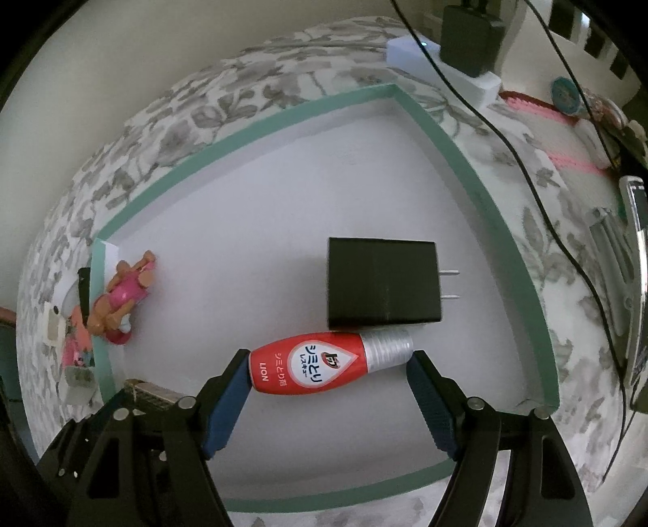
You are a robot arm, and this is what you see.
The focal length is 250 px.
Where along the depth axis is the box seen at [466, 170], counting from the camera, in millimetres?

117 mm.

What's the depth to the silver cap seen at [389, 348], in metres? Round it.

0.11 m.

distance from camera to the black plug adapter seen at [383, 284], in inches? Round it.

4 in.

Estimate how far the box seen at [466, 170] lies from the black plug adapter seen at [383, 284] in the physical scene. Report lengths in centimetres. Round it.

9 cm.

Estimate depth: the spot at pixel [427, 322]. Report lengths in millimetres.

102 mm.

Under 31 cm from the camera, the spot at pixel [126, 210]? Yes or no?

Yes.

